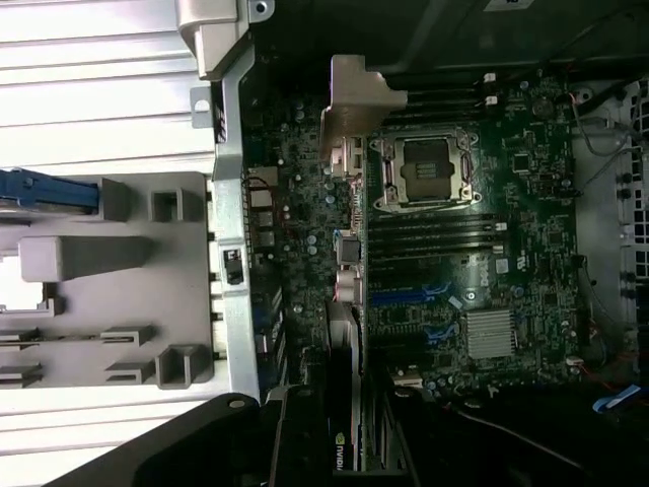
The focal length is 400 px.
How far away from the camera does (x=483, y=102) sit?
1.191 ft

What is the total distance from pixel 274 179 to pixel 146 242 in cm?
14.7

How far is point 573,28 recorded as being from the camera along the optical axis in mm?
304

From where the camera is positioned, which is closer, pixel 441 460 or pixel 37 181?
pixel 441 460

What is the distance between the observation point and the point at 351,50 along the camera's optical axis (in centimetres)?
32.0

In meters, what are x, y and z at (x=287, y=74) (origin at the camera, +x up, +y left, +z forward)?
(0.154, 0.032, 0.351)

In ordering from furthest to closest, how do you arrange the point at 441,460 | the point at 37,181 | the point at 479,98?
the point at 479,98, the point at 37,181, the point at 441,460

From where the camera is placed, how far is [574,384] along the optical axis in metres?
0.382

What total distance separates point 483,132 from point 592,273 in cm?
18.1

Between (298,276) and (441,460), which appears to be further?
(298,276)

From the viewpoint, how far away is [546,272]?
1.243ft

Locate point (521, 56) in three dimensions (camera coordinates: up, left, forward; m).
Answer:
(0.170, -0.176, 0.350)

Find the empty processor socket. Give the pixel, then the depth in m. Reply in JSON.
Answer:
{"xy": [431, 172], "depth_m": 0.370}

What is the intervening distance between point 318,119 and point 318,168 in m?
0.046

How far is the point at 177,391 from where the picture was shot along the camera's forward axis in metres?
0.399

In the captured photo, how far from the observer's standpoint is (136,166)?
15.33 inches

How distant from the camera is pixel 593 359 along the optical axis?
383 millimetres

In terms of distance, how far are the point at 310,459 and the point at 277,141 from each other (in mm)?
328
